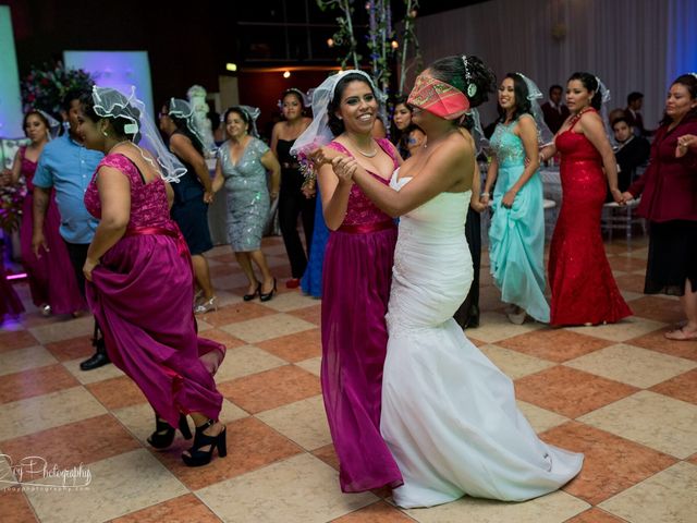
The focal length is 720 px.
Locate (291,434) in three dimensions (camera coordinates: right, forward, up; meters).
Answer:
(-0.26, 3.28, -0.78)

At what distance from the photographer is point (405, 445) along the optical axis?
2555 millimetres

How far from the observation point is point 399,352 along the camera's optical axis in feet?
8.39

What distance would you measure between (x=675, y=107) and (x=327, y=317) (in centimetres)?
266

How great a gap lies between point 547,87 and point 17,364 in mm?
11773

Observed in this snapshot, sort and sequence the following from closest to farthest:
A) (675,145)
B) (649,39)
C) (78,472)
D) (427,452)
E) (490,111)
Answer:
(427,452), (78,472), (675,145), (649,39), (490,111)

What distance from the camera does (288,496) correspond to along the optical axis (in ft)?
8.91

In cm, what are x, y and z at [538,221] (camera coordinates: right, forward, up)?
(128, 486, 27)

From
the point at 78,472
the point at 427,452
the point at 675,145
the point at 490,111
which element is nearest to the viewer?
the point at 427,452

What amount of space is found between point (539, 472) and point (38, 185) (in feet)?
12.5

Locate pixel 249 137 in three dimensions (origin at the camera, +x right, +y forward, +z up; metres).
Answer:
(-0.81, 5.91, 1.01)

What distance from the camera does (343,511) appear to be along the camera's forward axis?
2.58 meters

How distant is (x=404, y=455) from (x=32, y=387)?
2.57 meters

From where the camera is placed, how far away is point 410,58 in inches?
637

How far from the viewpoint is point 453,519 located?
2.48m

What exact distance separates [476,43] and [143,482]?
13.8m

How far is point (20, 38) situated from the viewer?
39.1 ft

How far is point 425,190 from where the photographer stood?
2.38 metres

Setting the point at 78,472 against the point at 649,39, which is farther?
the point at 649,39

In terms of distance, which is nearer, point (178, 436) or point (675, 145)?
point (178, 436)

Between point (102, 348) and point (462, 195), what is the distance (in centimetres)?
282

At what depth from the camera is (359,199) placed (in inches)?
107

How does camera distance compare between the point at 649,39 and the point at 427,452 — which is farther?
the point at 649,39
